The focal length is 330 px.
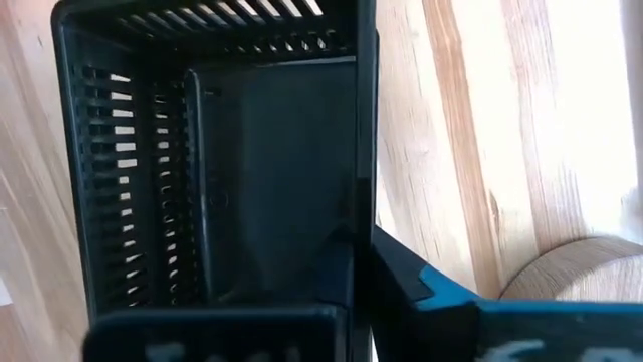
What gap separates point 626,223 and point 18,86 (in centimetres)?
36.9

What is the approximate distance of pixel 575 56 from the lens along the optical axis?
0.19 meters

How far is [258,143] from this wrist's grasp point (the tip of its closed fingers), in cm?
8.7

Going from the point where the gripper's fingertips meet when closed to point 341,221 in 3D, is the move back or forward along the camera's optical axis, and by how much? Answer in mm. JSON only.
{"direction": "forward", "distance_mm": 62}

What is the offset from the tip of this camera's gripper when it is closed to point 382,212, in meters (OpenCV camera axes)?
(0.023, 0.000, 0.088)

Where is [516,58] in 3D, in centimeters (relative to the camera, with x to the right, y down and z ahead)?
(11.2, -7.3, 19.1)

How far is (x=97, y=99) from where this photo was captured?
129 millimetres

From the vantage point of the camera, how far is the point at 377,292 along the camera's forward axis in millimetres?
81

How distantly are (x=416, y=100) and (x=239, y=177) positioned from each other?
0.11 meters

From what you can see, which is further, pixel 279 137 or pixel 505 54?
pixel 505 54

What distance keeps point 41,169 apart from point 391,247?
7.78 inches

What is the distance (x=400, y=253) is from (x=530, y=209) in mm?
166

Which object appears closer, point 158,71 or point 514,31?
point 158,71

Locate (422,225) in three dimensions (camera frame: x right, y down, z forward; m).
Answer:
(0.058, 0.027, 0.200)

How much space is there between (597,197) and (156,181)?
0.26 metres

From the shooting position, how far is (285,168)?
0.17 m

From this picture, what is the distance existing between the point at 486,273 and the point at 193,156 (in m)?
0.19

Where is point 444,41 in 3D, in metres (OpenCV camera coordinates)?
(0.067, -0.080, 0.186)

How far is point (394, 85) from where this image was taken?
0.19m

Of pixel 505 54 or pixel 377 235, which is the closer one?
pixel 377 235

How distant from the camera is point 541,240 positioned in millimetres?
208

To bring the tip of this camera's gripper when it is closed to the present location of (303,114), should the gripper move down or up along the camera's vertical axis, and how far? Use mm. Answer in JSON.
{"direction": "up", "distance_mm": 53}

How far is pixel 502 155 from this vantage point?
198 mm

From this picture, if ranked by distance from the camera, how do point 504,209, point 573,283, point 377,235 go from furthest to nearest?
point 504,209
point 573,283
point 377,235

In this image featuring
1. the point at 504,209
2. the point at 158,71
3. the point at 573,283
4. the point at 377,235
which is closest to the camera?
the point at 377,235

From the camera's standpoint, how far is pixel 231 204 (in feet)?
0.59

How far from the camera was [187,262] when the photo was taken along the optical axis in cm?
17.6
